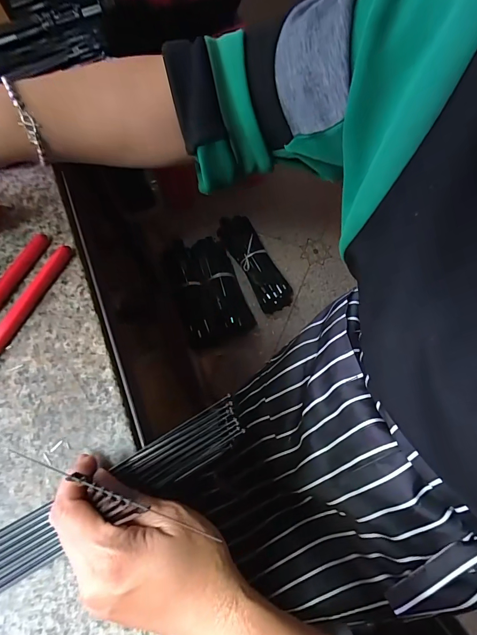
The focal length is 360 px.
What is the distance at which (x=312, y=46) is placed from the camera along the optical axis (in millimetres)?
235

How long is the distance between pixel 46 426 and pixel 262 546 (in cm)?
29.9

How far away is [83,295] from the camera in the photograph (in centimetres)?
32.8

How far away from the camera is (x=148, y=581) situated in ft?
0.609

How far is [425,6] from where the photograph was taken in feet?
0.623

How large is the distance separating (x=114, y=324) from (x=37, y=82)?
79.4 cm

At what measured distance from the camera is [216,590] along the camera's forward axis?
0.637ft

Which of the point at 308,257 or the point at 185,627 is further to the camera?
the point at 308,257

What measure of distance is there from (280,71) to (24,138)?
183 millimetres

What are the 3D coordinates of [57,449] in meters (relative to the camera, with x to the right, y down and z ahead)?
(-0.134, 0.101, 0.278)

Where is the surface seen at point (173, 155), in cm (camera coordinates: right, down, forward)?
(-5.2, -13.6, 31.7)

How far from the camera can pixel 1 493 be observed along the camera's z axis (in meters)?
0.270

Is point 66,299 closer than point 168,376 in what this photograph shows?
Yes

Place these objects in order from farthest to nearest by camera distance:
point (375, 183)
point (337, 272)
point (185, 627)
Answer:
point (337, 272) > point (375, 183) > point (185, 627)

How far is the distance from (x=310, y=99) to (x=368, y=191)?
0.074 m

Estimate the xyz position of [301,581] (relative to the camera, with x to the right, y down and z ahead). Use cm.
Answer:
(7.3, 29.8, 38.2)

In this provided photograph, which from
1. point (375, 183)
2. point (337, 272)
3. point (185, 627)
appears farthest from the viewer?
point (337, 272)

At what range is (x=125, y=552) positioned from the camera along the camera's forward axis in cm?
18.8

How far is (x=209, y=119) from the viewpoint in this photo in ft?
0.929

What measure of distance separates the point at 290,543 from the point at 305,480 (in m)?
0.102

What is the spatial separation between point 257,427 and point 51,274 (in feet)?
0.928

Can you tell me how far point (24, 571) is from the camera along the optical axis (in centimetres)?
24.8

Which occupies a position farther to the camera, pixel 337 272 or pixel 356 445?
pixel 337 272
